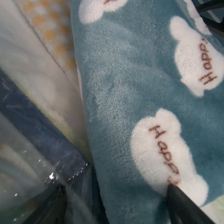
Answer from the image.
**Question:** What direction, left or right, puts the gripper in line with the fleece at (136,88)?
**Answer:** Right

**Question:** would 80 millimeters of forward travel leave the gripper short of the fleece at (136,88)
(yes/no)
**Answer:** No

